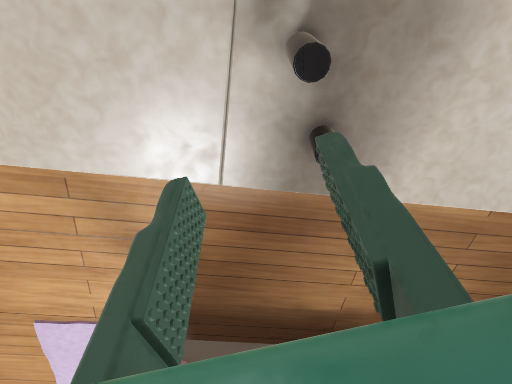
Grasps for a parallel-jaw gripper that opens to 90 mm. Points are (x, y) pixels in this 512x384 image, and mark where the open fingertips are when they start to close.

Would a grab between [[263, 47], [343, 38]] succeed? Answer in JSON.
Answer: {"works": true}

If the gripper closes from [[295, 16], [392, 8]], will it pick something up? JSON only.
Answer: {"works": false, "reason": "slips"}

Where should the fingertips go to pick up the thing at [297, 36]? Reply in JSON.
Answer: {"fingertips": [[277, 77], [331, 25]]}

